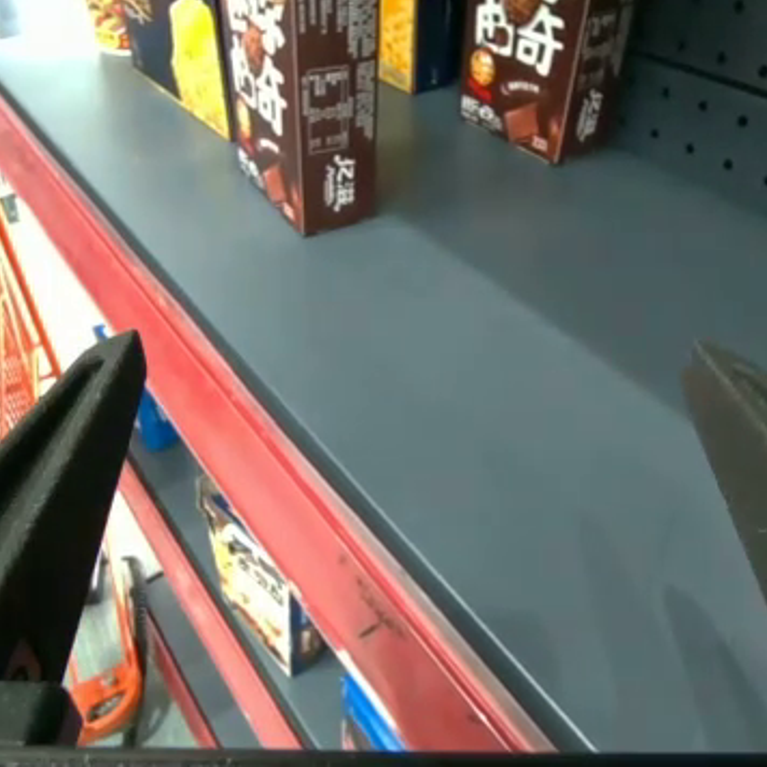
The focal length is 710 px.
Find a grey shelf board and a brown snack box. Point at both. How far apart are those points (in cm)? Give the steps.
Grey shelf board: pixel (453, 337), depth ≈ 31.4 cm
Brown snack box: pixel (546, 37), depth ≈ 38.9 cm
Gap in the image plane ≈ 18.1 cm
Depth gap = 38.9 - 31.4 = 7.5 cm
Total distance = √(gap in the image plane² + depth gap²) = √(18.1² + 7.5²) = 19.6 cm
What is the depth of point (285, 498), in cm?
27.4
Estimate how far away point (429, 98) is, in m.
0.493
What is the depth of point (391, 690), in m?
0.240
